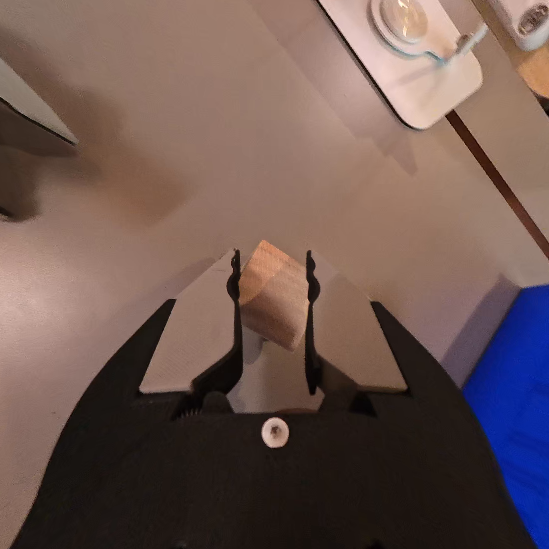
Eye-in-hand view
(1) More than 0.3 meters between the camera and the wooden cube at pixel (273, 297)?
Solution: No
(2) More than 0.09 meters between the camera and the point at (132, 243)?
Solution: Yes
(3) More than 0.5 meters between the camera and the tabletop at pixel (267, 148)?
Solution: No
